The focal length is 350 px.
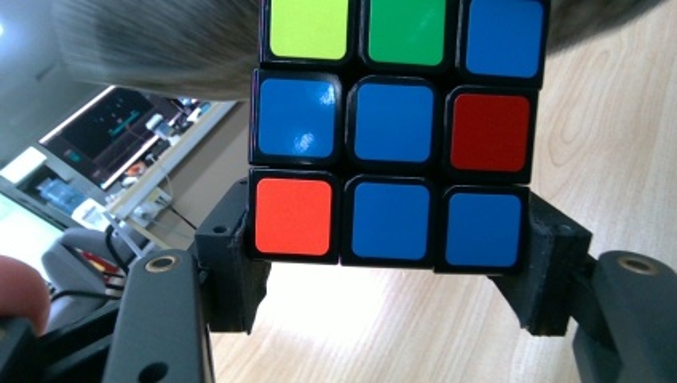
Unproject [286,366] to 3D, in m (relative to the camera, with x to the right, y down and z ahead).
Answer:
(-0.040, 0.136, 0.268)

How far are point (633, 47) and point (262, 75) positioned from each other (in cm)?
31.4

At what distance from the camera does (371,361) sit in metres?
0.222

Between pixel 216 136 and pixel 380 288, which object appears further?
pixel 216 136

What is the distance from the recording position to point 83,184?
5.396 feet

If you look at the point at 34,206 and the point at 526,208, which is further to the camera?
the point at 34,206

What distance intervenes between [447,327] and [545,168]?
0.128m

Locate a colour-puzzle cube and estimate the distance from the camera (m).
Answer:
(391, 133), 0.076 m

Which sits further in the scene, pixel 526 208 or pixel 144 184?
pixel 144 184

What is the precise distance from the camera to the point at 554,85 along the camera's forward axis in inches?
11.36

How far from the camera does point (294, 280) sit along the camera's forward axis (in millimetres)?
341

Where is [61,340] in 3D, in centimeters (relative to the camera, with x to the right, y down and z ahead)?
(-5.1, 2.8, 6.4)

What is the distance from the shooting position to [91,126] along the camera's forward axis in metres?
1.636

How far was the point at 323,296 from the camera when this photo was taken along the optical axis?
0.975 ft

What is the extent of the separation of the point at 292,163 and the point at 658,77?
0.276m

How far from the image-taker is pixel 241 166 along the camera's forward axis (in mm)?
1684

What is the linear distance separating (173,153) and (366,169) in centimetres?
159.6

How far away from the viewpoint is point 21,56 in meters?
2.724
